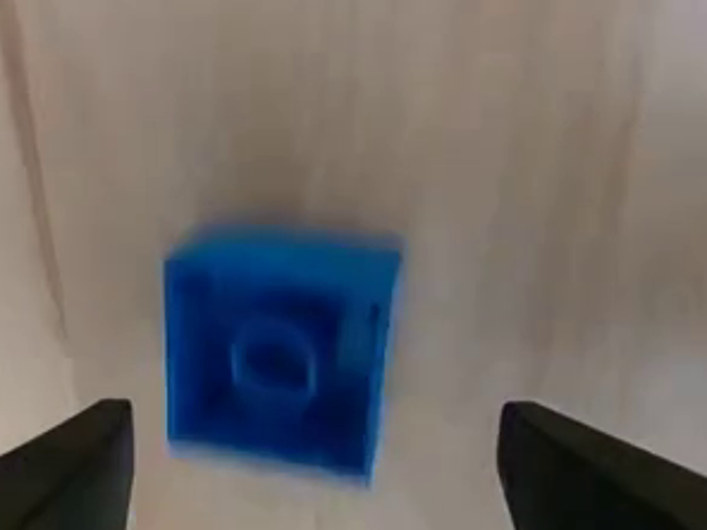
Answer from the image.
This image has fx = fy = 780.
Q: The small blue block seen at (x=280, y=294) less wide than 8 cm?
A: Yep.
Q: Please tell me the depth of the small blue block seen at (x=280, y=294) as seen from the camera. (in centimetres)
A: Around 11.2 cm.
